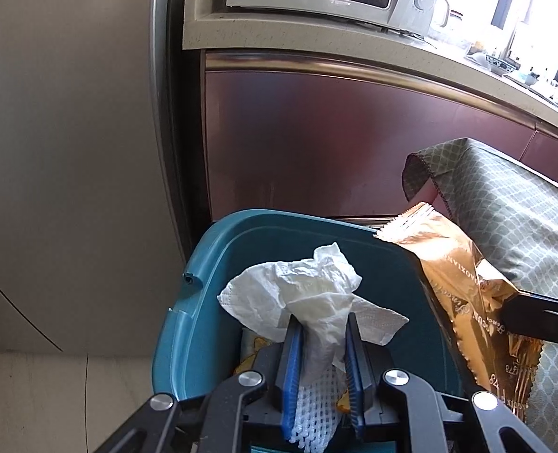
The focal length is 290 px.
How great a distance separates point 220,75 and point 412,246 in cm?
36.4

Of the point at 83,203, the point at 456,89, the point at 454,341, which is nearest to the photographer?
the point at 454,341

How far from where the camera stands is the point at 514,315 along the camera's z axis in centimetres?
9.5

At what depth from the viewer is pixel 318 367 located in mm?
109

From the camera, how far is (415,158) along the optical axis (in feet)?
1.187

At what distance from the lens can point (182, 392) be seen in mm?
143

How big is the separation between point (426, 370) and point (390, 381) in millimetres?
172

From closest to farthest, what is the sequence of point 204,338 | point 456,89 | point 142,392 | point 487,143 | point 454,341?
point 454,341 → point 204,338 → point 456,89 → point 487,143 → point 142,392

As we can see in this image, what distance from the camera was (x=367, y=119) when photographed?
44.2 centimetres

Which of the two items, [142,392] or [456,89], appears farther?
[142,392]

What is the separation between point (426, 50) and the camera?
0.368 metres

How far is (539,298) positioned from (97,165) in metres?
0.441

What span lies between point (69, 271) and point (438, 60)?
0.737 metres

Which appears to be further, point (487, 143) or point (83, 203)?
point (487, 143)

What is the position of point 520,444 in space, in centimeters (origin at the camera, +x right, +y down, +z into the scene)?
(5.6, 5.2, 3.6)

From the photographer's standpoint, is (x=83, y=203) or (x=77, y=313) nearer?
(x=83, y=203)

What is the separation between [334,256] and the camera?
133 millimetres

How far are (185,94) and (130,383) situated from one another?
0.761 m

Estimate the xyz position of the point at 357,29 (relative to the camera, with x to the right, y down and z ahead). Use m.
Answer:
(0.110, -0.317, 0.376)

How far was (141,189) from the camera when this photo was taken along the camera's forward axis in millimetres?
367

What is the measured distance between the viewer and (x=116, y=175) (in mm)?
342

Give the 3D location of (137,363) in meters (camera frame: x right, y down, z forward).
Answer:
(-0.434, 0.390, 0.725)

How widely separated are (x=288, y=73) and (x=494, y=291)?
377 mm
